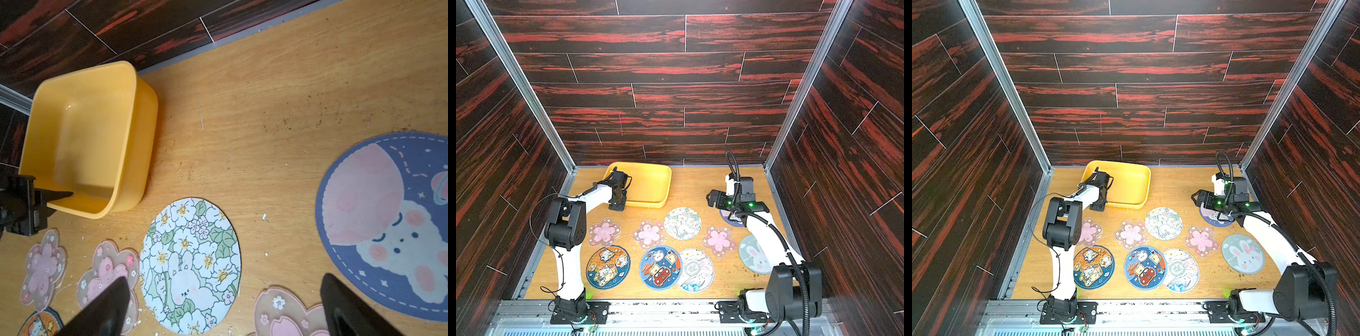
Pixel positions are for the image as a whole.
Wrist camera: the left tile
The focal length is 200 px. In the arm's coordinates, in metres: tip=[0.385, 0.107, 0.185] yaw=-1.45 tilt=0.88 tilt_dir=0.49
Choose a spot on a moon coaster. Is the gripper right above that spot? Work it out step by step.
Moon coaster: at (411, 224)
Where the gripper would land: (276, 264)
Offset right in the picture ≈ 0.140 m
Offset up in the picture ≈ 0.039 m
Picture right, in the arm's axes = (cos(yaw), sin(yaw)) = (cos(-1.45), sin(-1.45)) = (0.121, -0.993)
Picture up, in the arm's axes = (-sin(yaw), cos(yaw)) = (0.993, 0.121)
Move = offset right × picture right + offset up × picture up = 0.140 × (0.121, -0.993) + 0.039 × (0.993, 0.121) = (0.056, -0.134) m
Target = tip + move = (0.385, 0.107) + (0.056, -0.134) = (0.441, -0.027) m
Distance to move = √(0.056² + (-0.134)²) = 0.145 m
Lined up (within 0.02 m)? 0.145 ≥ 0.02, so no
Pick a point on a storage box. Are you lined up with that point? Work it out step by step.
Storage box: at (146, 137)
Where the gripper would land: (276, 264)
Offset right in the picture ≈ -0.189 m
Offset up in the picture ≈ 0.183 m
Picture right, in the arm's axes = (cos(yaw), sin(yaw)) = (cos(-1.45), sin(-1.45)) = (0.121, -0.993)
Picture up, in the arm's axes = (-sin(yaw), cos(yaw)) = (0.993, 0.121)
Move = offset right × picture right + offset up × picture up = -0.189 × (0.121, -0.993) + 0.183 × (0.993, 0.121) = (0.159, 0.210) m
Target = tip + move = (0.385, 0.107) + (0.159, 0.210) = (0.544, 0.317) m
Distance to move = √(0.159² + 0.210²) = 0.263 m
Lined up (within 0.02 m)? 0.263 ≥ 0.02, so no
